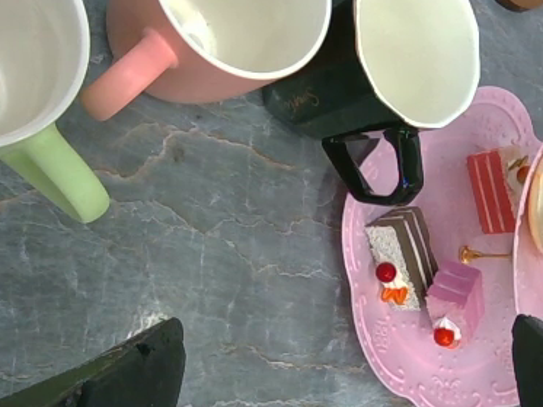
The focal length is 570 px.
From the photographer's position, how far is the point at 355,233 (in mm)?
372

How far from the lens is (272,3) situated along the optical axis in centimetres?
28.9

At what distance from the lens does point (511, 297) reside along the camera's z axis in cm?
45.4

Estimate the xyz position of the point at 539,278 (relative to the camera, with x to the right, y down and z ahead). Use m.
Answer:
(0.141, 0.039, 0.284)

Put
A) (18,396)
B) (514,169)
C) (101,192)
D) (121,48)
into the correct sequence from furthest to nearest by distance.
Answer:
(514,169), (121,48), (101,192), (18,396)

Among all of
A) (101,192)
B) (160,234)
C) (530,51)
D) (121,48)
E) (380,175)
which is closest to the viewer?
(101,192)

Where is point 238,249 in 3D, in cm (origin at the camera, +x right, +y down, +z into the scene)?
(-1.9, 2.8, 34.5)

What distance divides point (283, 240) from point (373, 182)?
73mm

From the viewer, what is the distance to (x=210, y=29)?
0.335m

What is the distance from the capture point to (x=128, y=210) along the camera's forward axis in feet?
1.039

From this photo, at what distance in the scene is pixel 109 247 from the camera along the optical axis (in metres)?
0.311

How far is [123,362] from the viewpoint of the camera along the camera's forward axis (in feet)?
0.375

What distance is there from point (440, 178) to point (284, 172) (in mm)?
133

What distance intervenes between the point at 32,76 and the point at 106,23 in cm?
5.0

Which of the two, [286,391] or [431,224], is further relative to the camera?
[431,224]

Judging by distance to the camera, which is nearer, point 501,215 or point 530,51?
point 501,215

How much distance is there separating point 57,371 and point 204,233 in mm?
104

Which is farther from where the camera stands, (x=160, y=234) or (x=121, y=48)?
(x=160, y=234)

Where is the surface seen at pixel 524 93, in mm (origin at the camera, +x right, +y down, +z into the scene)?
(223, -98, 488)

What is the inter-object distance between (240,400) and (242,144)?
153 mm

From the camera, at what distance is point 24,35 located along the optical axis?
0.253 metres

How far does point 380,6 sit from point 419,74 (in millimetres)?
42

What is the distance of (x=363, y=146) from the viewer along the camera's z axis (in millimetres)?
380
